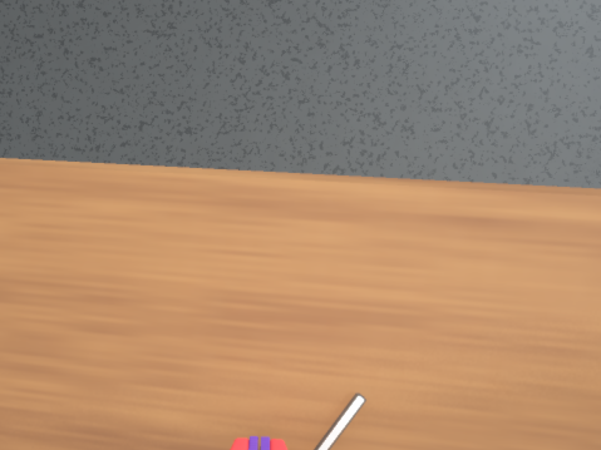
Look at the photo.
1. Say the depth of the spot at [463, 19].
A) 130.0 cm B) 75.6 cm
B
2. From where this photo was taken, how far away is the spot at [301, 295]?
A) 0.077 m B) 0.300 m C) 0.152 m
C
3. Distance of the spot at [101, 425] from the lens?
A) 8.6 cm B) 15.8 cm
B
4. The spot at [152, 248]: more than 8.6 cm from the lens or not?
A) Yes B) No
A
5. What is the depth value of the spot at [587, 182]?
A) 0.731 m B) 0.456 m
A
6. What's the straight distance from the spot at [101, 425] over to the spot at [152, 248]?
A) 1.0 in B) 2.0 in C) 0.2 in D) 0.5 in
B
